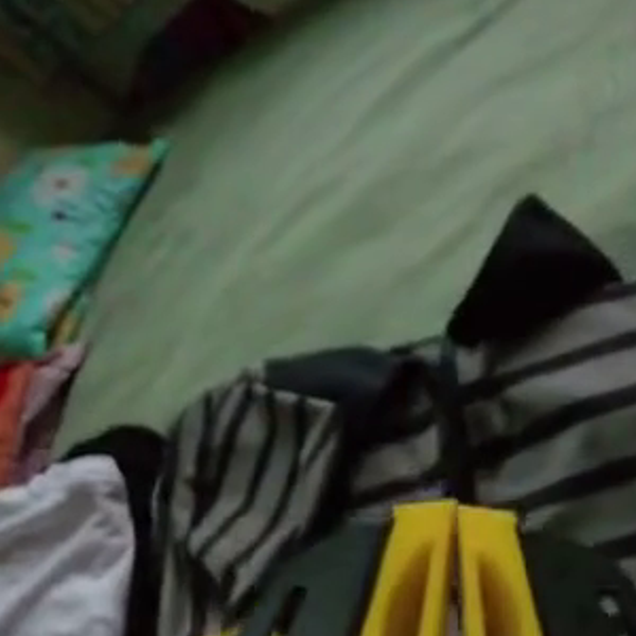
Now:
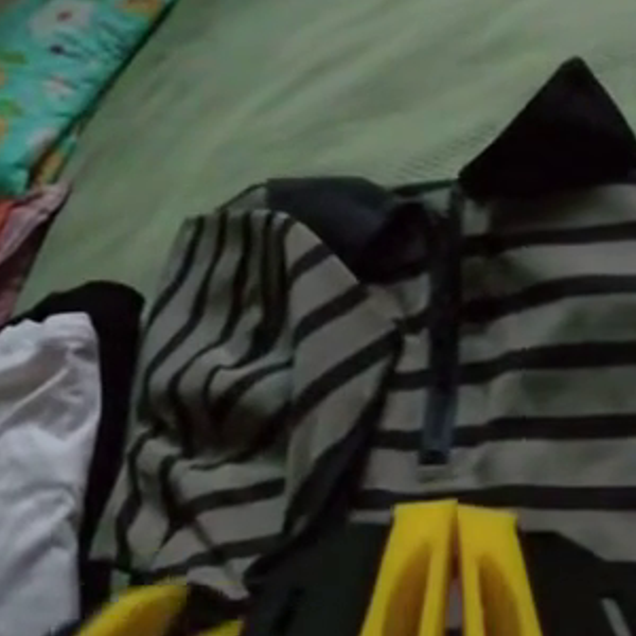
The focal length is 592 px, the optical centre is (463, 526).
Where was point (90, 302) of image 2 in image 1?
[114, 446]
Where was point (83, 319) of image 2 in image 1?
[109, 462]
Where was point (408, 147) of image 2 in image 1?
[393, 265]
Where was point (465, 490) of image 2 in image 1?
hidden
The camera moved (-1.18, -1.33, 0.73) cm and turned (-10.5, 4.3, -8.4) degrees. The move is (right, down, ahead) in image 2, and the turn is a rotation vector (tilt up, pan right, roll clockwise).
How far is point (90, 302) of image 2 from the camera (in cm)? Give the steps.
In image 1: (114, 446)
Lens distortion: too large to triangulate
Depth ≈ 40.7 cm
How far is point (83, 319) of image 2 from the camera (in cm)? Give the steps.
In image 1: (109, 462)
Lens distortion: too large to triangulate
Depth ≈ 39.4 cm
